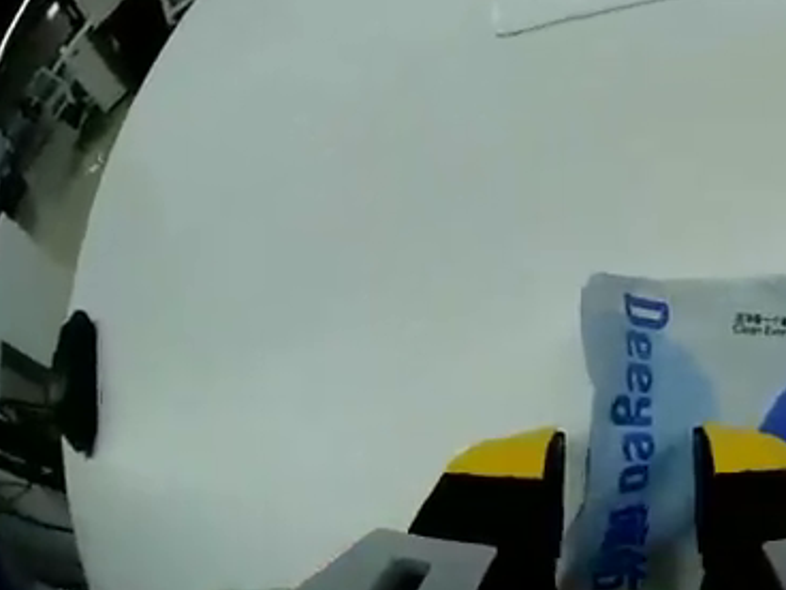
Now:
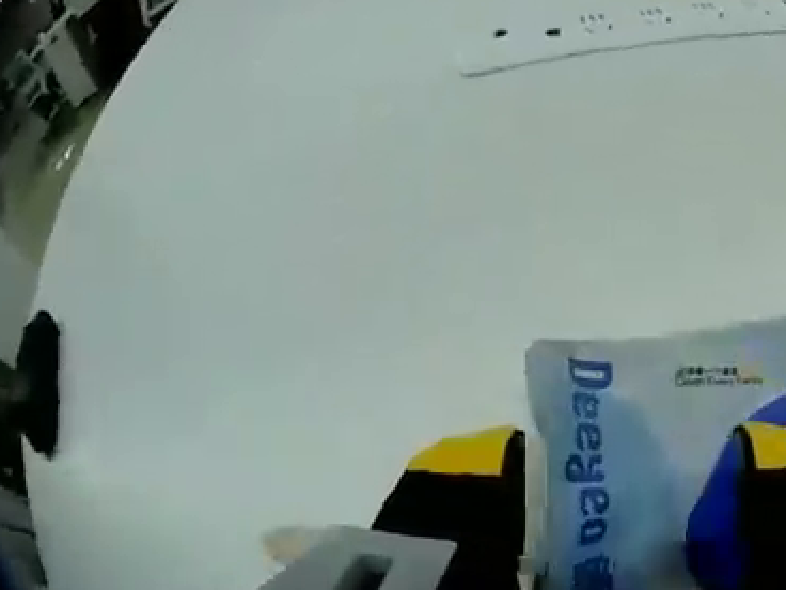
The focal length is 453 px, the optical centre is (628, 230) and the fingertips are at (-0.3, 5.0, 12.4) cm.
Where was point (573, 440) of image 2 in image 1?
[623, 380]
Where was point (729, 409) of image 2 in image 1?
[783, 362]
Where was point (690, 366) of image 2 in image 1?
[749, 313]
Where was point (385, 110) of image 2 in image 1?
[426, 74]
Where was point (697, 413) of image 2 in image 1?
[751, 362]
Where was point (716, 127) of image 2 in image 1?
[764, 77]
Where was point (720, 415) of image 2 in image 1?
[774, 368]
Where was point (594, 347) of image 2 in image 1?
[652, 285]
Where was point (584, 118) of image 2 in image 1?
[628, 70]
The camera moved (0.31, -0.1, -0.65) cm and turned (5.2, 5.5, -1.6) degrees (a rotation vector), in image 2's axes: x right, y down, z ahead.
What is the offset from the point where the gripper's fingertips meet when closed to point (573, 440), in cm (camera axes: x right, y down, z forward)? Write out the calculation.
Same point in image 1: (623, 380)
Lens distortion: too large to triangulate
Depth by eye ≈ 11.9 cm
Right of the camera ≈ -1.6 cm
Down from the camera ≈ 6.0 cm
From the fingertips = (right, down, depth) - fingertips = (-1.6, 6.0, 11.9) - (-0.3, 5.0, 12.4) = (-1.3, 1.0, -0.5) cm
Between the fingers? yes
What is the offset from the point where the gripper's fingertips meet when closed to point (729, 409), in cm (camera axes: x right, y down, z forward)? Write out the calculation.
Same point in image 1: (783, 362)
Lens distortion: too large to triangulate
Depth by eye ≈ 13.6 cm
Right of the camera ≈ 3.3 cm
Down from the camera ≈ 5.8 cm
From the fingertips = (right, down, depth) - fingertips = (3.3, 5.8, 13.6) - (-0.3, 5.0, 12.4) = (3.6, 0.8, 1.2) cm
Between the fingers? maybe
